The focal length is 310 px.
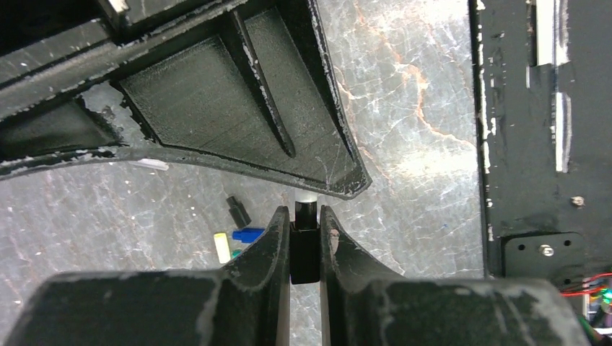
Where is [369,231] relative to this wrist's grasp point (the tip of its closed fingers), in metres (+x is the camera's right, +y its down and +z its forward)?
(0.061, 0.039, 0.168)

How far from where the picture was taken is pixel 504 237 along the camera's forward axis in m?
0.303

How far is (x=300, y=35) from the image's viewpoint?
0.099 m

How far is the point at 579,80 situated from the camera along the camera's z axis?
265 millimetres

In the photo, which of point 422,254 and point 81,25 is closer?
point 81,25

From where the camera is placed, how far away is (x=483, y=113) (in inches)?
11.13

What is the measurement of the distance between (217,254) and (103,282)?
32.5 centimetres

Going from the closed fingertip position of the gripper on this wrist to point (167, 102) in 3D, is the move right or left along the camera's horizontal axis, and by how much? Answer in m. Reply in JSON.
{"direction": "left", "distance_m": 0.040}

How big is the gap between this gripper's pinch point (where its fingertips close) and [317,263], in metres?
0.031

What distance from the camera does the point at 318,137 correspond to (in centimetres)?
11.3

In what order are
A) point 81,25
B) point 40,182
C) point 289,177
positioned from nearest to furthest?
point 81,25
point 289,177
point 40,182

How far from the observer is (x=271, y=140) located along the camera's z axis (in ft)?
0.350

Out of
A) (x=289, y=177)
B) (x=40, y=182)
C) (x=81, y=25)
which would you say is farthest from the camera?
(x=40, y=182)

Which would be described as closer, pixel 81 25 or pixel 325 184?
pixel 81 25

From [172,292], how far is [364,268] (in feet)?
0.176

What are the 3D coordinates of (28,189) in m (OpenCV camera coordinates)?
(-0.320, 0.018, 0.350)

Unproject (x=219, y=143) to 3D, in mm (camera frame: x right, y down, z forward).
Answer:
(-29, -10, 99)

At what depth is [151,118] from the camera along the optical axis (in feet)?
0.295

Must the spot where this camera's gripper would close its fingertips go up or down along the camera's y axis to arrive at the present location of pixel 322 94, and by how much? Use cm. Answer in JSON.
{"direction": "up", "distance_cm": 4.7}

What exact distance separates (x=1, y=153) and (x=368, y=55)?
264 millimetres

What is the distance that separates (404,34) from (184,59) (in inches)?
9.41

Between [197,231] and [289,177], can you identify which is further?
[197,231]

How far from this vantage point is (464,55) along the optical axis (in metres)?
0.274

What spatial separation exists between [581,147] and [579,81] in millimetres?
57

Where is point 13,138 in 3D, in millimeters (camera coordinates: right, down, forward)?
(-72, -9, 75)

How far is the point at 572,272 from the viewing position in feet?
0.981
